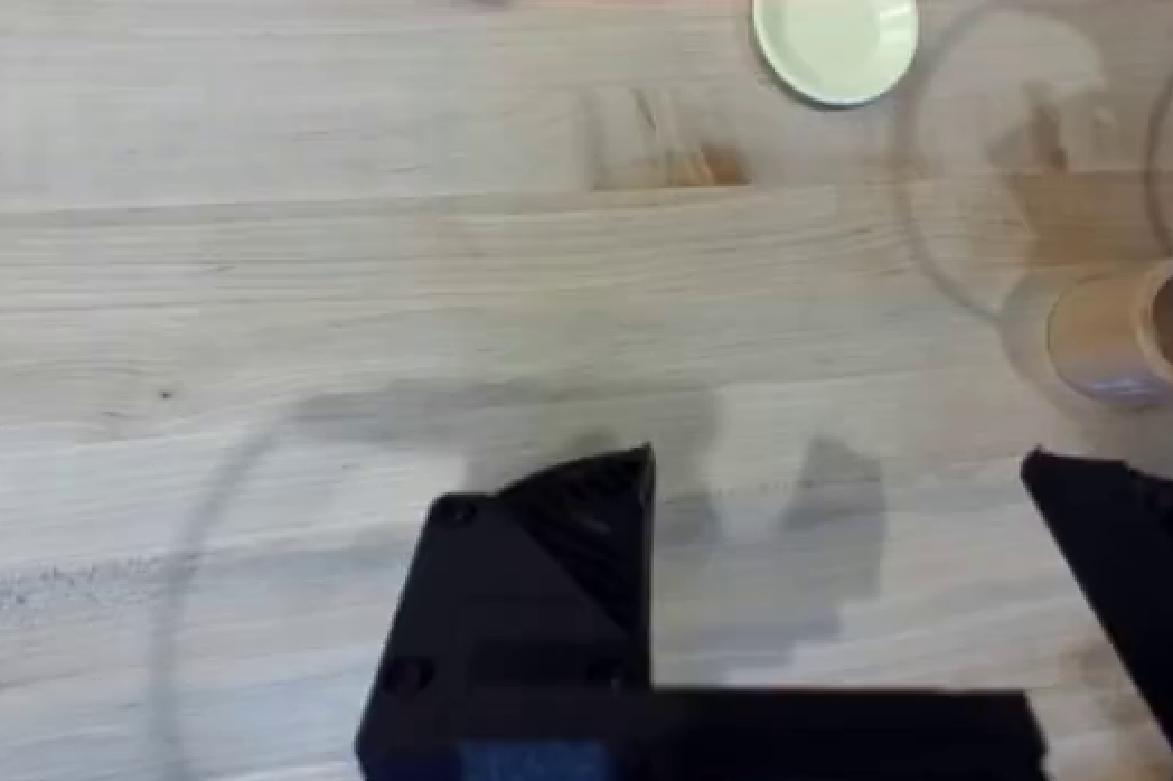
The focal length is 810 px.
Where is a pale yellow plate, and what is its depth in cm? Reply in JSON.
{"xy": [836, 41], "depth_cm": 37.9}
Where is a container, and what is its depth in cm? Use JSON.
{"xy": [1147, 332], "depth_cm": 34.6}
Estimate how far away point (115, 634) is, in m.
0.316
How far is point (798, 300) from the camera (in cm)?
37.6
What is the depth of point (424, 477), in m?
0.341
